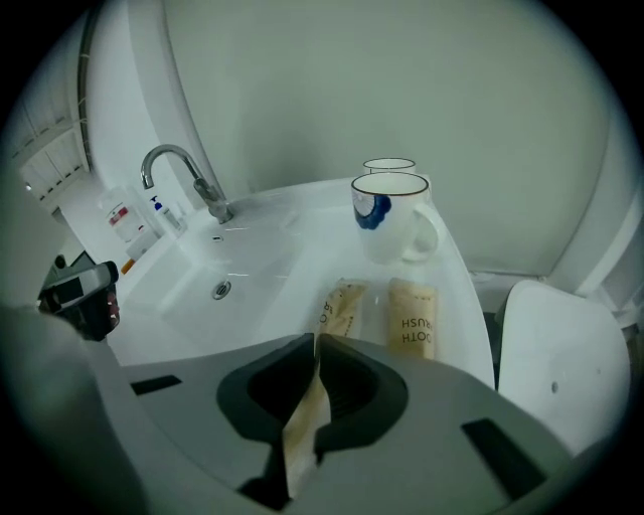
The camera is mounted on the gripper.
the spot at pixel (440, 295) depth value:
4.9 in
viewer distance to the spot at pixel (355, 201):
5.8 in
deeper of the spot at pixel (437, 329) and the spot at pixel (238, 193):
The spot at pixel (238, 193)
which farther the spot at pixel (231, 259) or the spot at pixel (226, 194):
The spot at pixel (226, 194)
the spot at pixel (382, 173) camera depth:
6.4 in
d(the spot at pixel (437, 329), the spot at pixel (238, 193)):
28.5 in
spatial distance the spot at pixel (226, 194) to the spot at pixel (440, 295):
30.8 in
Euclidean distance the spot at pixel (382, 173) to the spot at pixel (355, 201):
2.4 in
